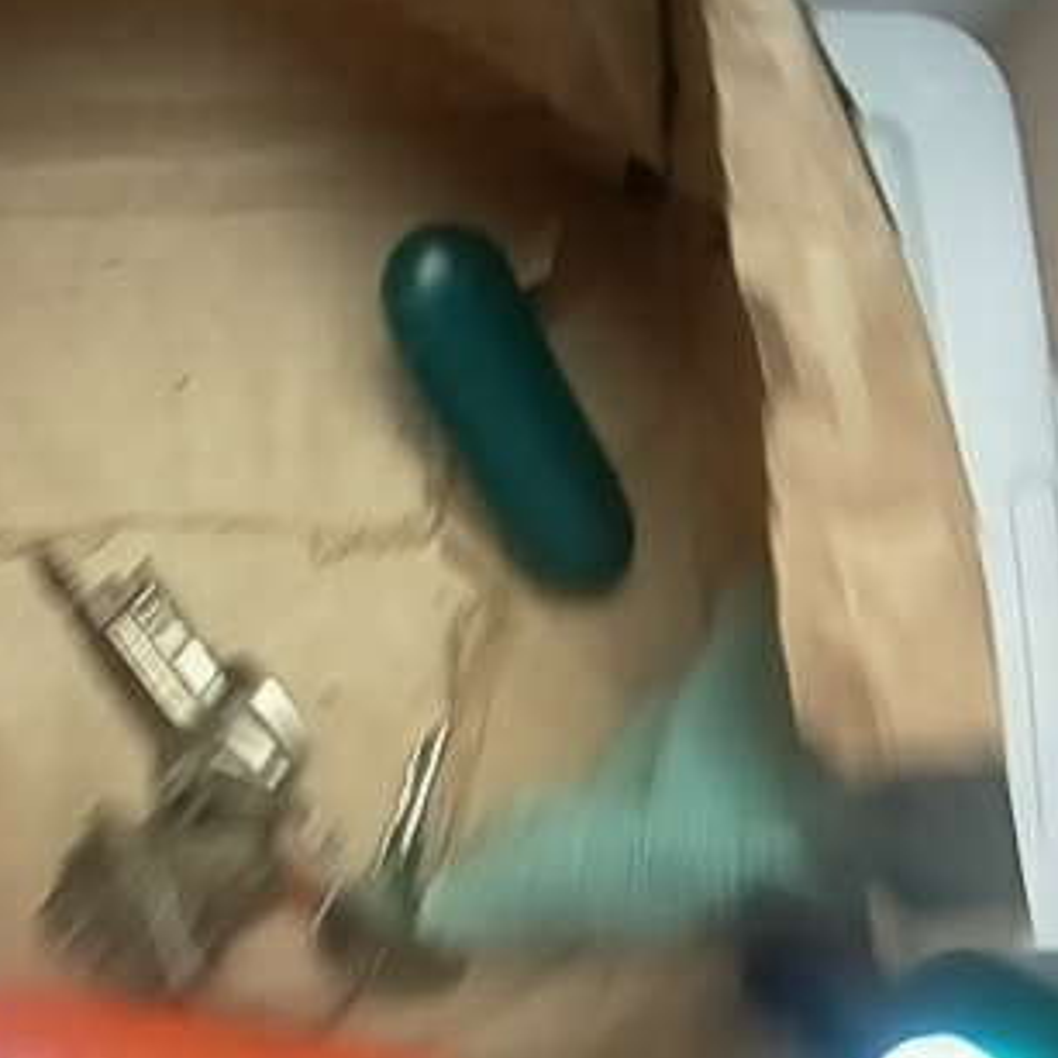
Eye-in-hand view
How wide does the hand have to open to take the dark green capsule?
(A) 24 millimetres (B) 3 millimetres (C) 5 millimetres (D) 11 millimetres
A
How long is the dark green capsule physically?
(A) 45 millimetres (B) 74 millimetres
B
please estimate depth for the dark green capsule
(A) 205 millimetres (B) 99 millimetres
A
